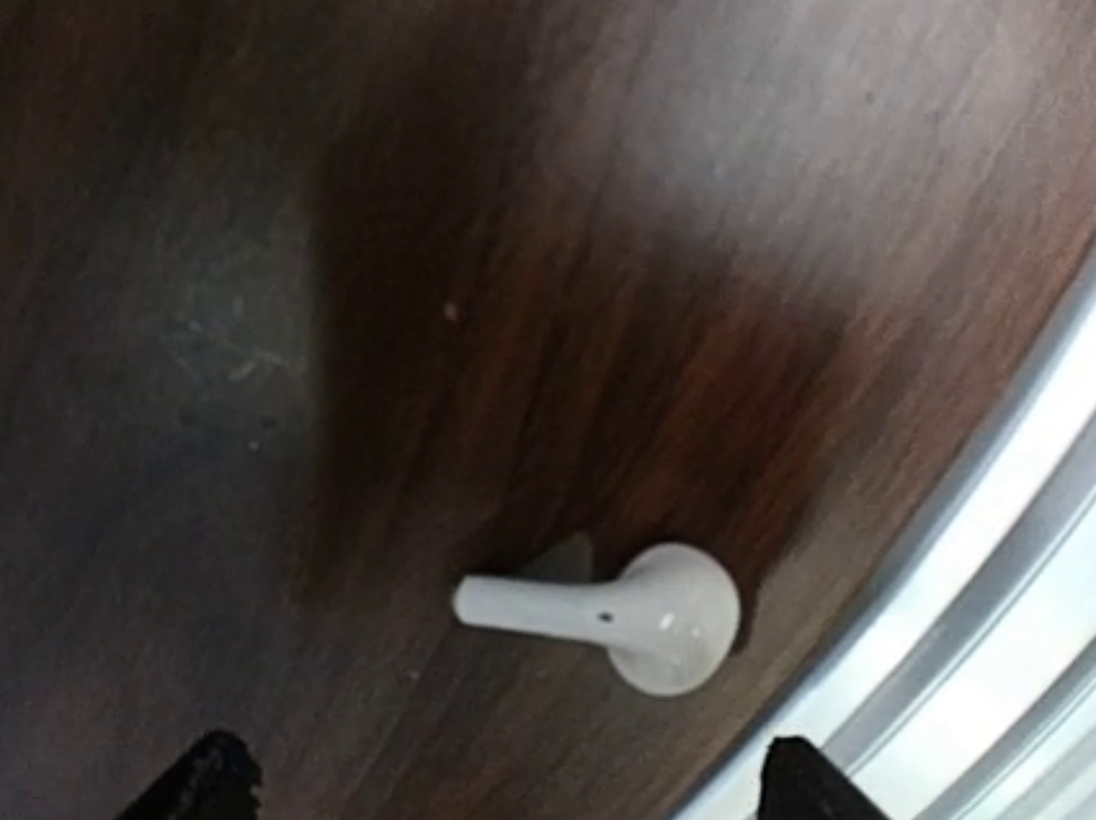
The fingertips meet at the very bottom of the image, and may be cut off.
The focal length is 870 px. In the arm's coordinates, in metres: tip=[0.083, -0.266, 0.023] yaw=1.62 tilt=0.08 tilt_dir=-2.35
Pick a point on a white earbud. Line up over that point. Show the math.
White earbud: at (666, 620)
Going straight down, the gripper lands at: (513, 695)
Offset right in the image ≈ 0.018 m
Offset up in the image ≈ 0.018 m
Image right, in the arm's axes = (cos(yaw), sin(yaw)) = (cos(1.62), sin(1.62)) = (-0.049, 0.999)
Image up, in the arm's axes = (-sin(yaw), cos(yaw)) = (-0.999, -0.049)
Move = offset right × image right + offset up × image up = 0.018 × (-0.049, 0.999) + 0.018 × (-0.999, -0.049) = (-0.019, 0.017) m
Target = tip + move = (0.083, -0.266) + (-0.019, 0.017) = (0.064, -0.249) m
Distance to move = √((-0.019)² + 0.017²) = 0.025 m
Lined up to begin with (within 0.02 m)? 0.025 ≥ 0.02, so no
